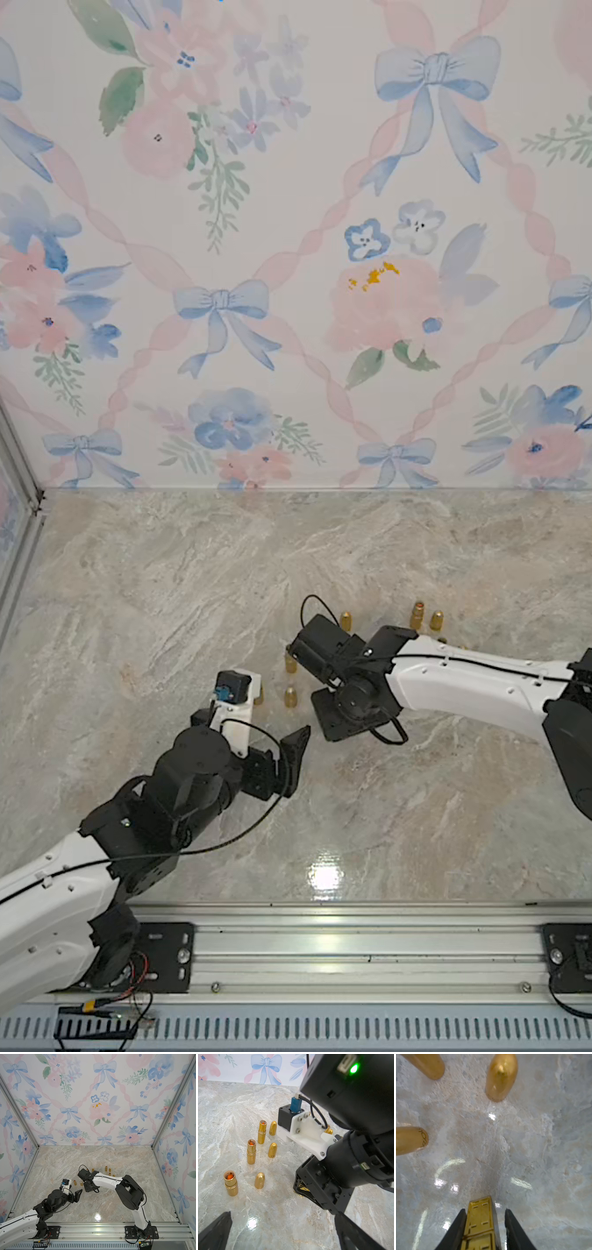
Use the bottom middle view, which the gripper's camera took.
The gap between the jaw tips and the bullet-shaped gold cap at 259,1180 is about 11.8 cm.
